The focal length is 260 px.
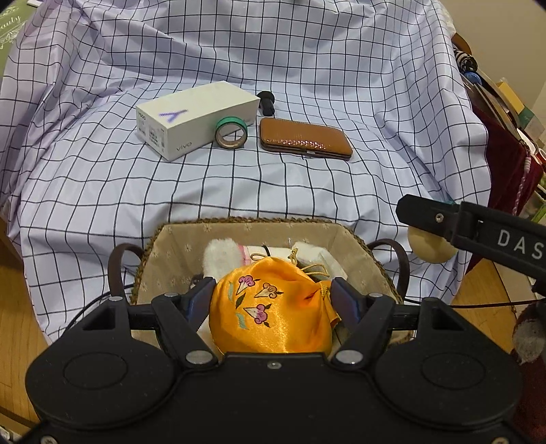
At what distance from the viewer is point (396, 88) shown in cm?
48.4

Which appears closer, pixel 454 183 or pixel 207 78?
pixel 454 183

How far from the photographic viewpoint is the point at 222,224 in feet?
0.928

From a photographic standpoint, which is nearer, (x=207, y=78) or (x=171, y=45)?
(x=171, y=45)

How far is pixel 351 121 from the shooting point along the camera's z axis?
0.496 metres

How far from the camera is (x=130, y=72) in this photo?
0.425 m

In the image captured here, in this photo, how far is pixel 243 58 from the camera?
488 mm

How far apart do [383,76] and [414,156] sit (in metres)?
0.248

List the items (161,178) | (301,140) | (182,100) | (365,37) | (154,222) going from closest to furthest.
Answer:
1. (154,222)
2. (161,178)
3. (182,100)
4. (301,140)
5. (365,37)

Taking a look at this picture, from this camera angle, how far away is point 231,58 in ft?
1.569

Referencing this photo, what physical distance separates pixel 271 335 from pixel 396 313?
0.059 meters

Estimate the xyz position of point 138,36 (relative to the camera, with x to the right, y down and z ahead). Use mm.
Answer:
(-288, -389, 367)

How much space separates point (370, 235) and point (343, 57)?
16.69 inches

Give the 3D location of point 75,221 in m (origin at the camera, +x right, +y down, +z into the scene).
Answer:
(-0.239, -0.001, 0.236)

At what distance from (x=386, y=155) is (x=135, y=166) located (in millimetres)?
408

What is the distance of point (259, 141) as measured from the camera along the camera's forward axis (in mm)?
385

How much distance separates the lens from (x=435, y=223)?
0.114 metres

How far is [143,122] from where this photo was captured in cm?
30.4

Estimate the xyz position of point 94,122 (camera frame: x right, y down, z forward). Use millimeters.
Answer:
(-301, -166, 319)

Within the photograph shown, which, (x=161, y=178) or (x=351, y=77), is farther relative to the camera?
(x=351, y=77)

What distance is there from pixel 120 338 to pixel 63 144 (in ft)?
1.316

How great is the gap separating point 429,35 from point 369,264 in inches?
22.60

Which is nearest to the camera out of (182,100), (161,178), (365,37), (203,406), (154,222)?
(203,406)
